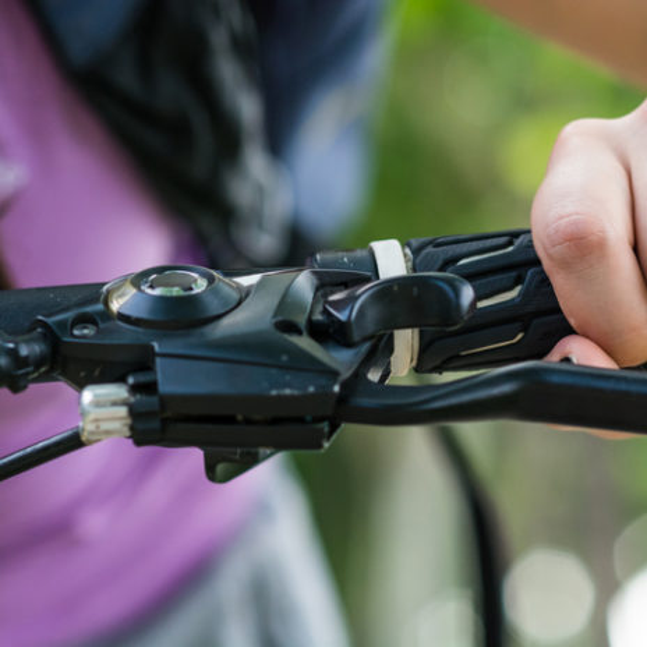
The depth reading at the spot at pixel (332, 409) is 362 mm.
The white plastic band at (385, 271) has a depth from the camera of 411 mm.
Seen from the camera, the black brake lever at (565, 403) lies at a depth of 347 mm.
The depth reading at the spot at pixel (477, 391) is 350 mm.
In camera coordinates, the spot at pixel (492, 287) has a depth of 419 mm.
